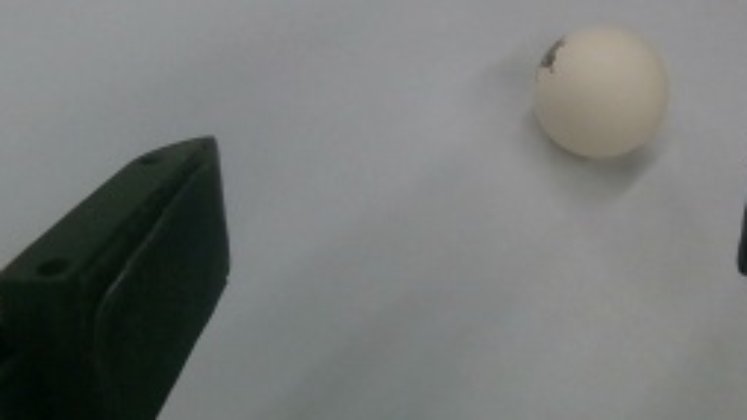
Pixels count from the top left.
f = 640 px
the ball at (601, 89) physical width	3.9 centimetres
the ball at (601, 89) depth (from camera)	17.9 centimetres
